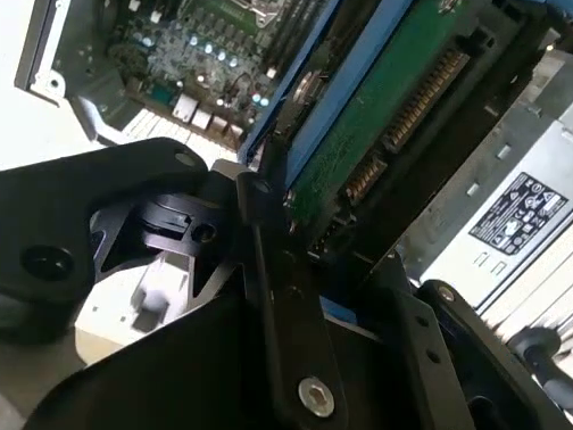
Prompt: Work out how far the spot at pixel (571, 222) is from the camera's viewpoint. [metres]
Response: The camera is 0.364 m from the spot at pixel (571, 222).

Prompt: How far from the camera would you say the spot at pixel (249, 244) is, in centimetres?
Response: Close to 9.6 cm.

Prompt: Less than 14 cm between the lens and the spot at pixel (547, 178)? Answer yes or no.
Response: no

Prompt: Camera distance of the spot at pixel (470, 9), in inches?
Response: Approximately 3.7 in.

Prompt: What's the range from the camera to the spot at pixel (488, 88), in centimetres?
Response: The spot at pixel (488, 88) sits about 9.6 cm away.

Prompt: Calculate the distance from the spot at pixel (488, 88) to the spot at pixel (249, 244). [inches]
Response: The distance is about 2.4 in.

